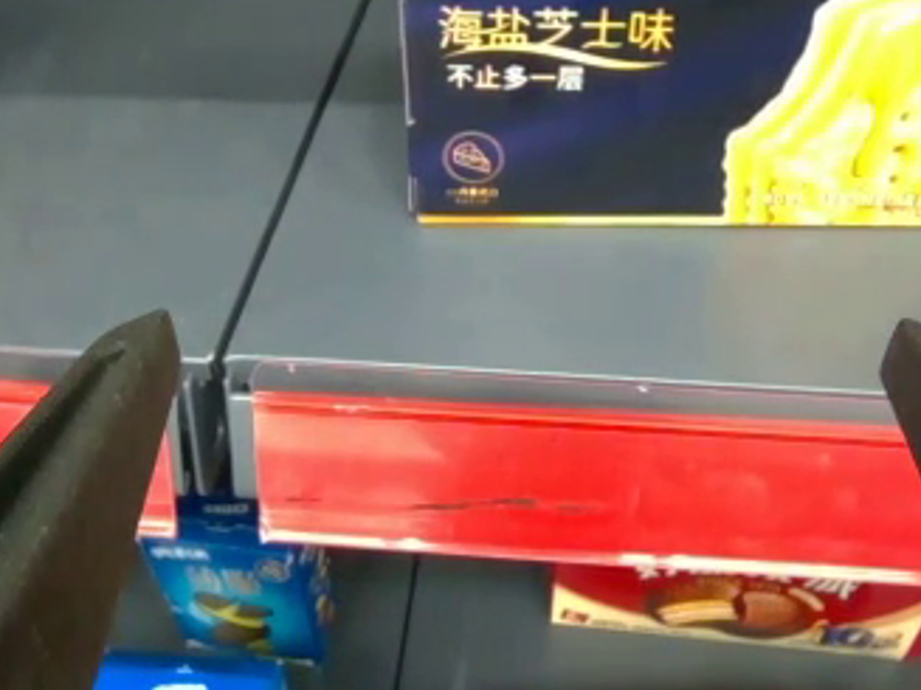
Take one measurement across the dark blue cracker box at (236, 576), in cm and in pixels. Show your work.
Physical size ~ 10.4 cm
Endpoints: (153, 567), (326, 587)
Size in the image = sqrt((326 - 153)**2 + (587 - 567)**2) = 174 px
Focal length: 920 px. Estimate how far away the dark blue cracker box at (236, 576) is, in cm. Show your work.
Depth = focal length * physical size / size in the image = 920 * 10.4 / 174 = 55.0 cm
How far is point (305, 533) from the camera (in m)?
0.24
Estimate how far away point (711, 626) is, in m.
0.60
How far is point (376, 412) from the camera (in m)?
0.22
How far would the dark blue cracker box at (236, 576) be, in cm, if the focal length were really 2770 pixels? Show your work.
Depth = focal length * physical size / size in the image = 2770 * 10.4 / 174 = 165.6 cm
